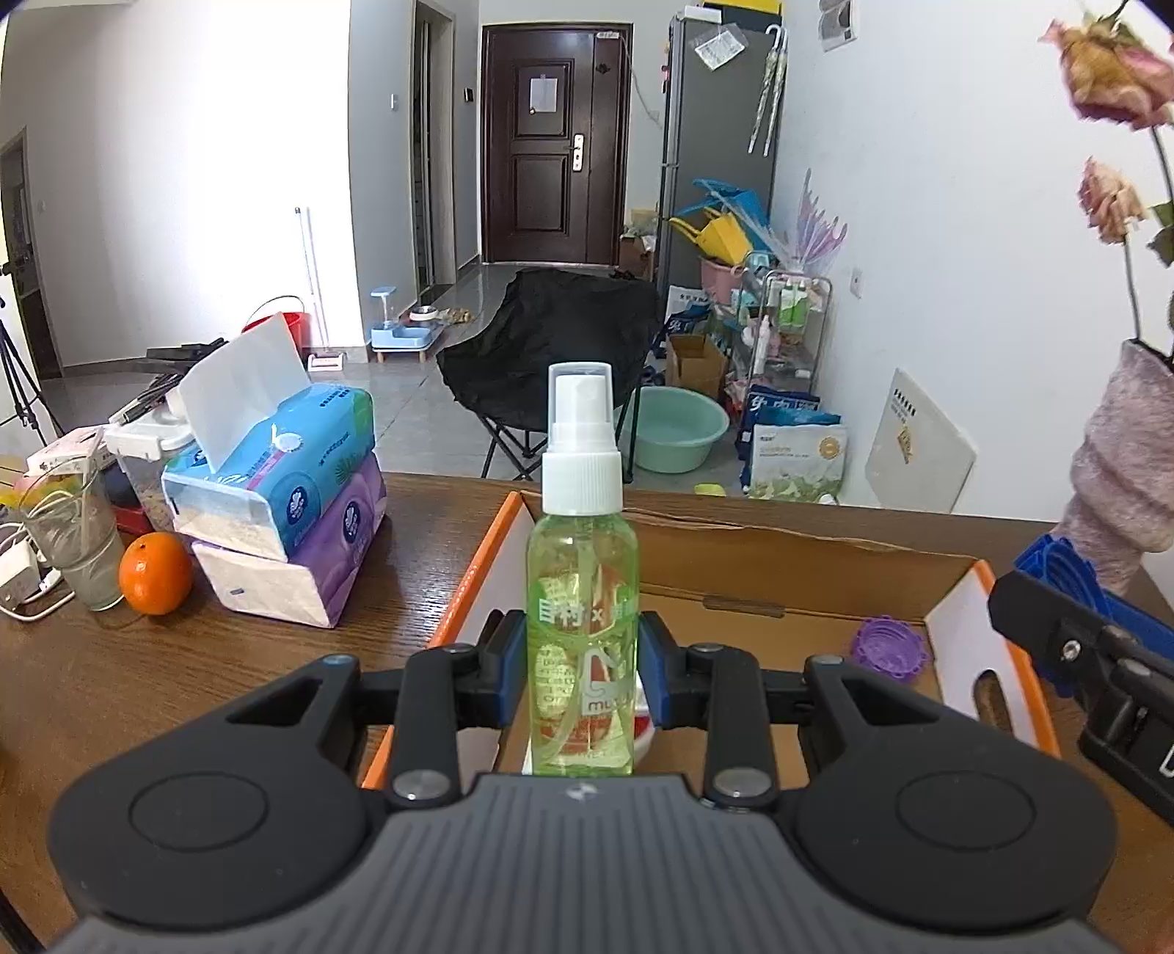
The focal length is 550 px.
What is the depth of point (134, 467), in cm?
32.5
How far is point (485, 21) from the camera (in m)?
3.102
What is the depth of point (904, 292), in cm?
119.2
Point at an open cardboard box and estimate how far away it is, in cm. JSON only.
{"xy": [771, 566], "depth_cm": 34.6}
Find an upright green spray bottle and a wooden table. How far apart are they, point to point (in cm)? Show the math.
Upright green spray bottle: pixel (582, 588), depth ≈ 13.3 cm
Wooden table: pixel (221, 661), depth ≈ 30.0 cm
Difference in the image plane ≈ 26.3 cm
Depth difference = 30.0 − 13.3 = 16.7 cm
Straight-line distance = √(difference in the image plane² + depth difference²) = √(26.3² + 16.7²) = 31.2 cm
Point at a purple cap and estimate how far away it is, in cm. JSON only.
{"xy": [885, 641], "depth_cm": 31.3}
